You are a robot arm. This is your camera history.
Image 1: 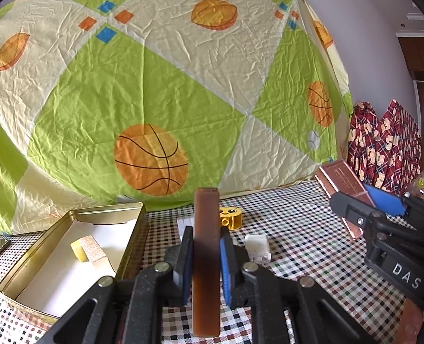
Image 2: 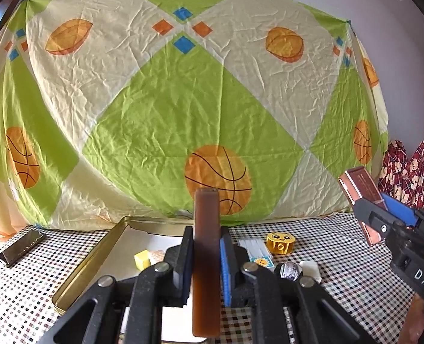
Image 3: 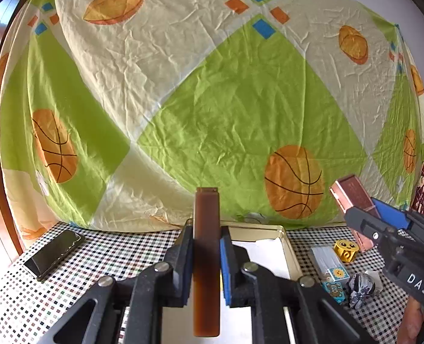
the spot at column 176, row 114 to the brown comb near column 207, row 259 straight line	9.7 in.
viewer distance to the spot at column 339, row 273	8.5 in.
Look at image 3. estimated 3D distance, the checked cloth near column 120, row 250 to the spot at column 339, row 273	15.8 in.
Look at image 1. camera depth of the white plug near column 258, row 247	9.4 in.
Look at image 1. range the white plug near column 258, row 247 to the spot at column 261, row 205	7.3 in.
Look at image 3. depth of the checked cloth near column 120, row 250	11.9 in.
